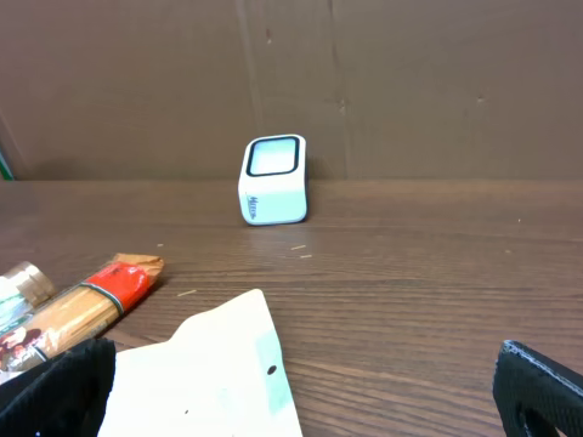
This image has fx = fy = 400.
please estimate depth for point 231,227
Measure in centimeters. Tell me briefly.
Its depth is about 55.3 cm.
Which one is closer to the lens, point 80,170 or point 441,172, in this image? Tell me briefly.
Point 441,172 is nearer the lens.
Which of the two, point 106,92 or point 400,56, is further from the camera? Tell me briefly.
That would be point 106,92.
Determine the additional camera distance of point 492,111 over point 432,378. Measure in centimeters. Tell me briefly.
Depth difference is 24.1 cm.
What's the straight distance from point 441,172 over to point 106,92, in centimeters? Tell me briefly.
Looks like 62.4 cm.
